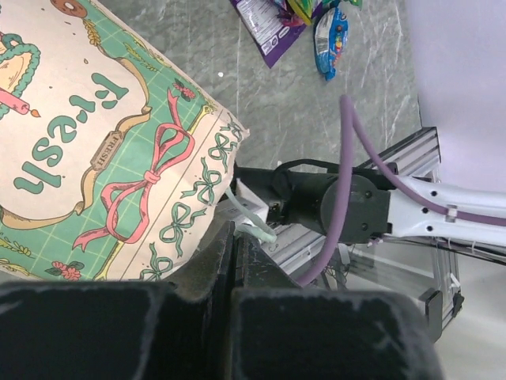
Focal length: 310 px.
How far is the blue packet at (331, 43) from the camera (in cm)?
50.6
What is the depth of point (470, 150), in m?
0.709
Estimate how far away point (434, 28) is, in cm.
65.9
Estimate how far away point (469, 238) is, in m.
0.279
